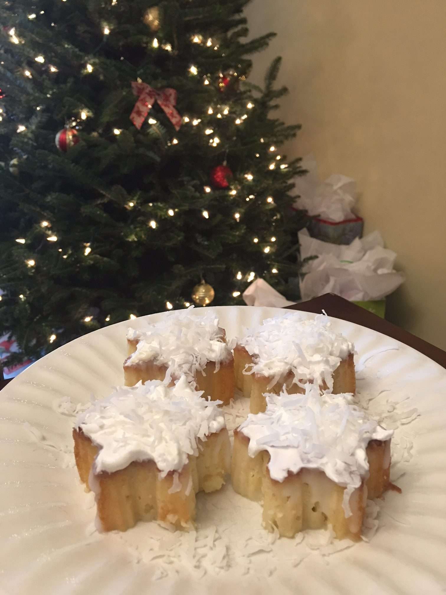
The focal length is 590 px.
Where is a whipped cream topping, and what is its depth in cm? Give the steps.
Position in the image: (314, 436)
Edge pixels: (244, 421), (387, 439)
Apparent size = sqrt((387 - 244)^2 + (439 - 421)^2) = 144 px
Actual size ≈ 6.5 cm
Distance = focal length * actual size / apparent size = 590 * 6.5 / 144 = 26.6 cm
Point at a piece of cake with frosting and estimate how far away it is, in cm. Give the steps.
Position in the image: (311, 462)
Edge pixels: (233, 450), (389, 473)
Apparent size = sqrt((389 - 233)^2 + (473 - 450)^2) = 158 px
Actual size ≈ 7.0 cm
Distance = focal length * actual size / apparent size = 590 * 7.0 / 158 = 26.1 cm
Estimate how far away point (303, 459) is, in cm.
25.8
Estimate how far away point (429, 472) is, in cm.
27.8
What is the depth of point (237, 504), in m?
0.275
